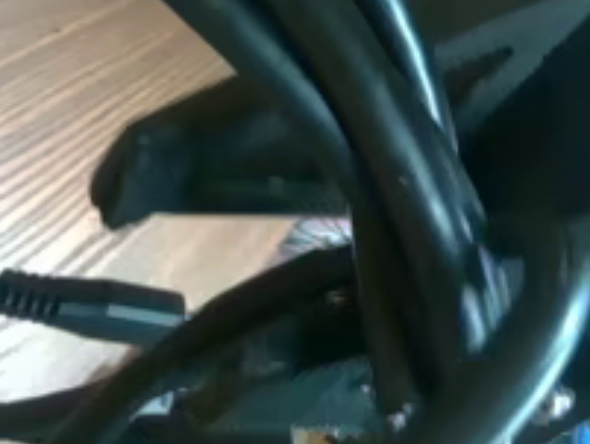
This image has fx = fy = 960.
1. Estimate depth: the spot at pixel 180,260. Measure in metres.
0.672 metres
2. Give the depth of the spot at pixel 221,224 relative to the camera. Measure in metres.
0.725 metres
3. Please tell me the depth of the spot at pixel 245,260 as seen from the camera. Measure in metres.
0.783 metres
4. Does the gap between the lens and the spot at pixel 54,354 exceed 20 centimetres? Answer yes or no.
yes
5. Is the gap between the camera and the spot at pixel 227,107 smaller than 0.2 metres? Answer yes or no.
yes
